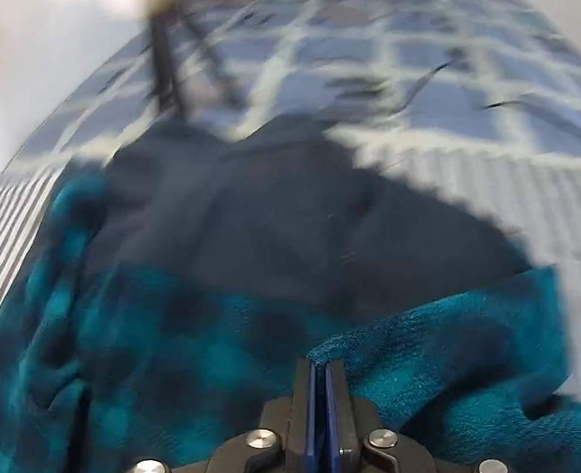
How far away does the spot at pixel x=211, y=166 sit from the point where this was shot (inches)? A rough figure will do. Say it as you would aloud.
ten inches
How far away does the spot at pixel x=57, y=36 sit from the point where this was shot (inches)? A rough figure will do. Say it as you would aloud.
twenty inches
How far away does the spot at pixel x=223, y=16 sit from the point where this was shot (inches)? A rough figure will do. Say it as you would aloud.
twenty-five inches
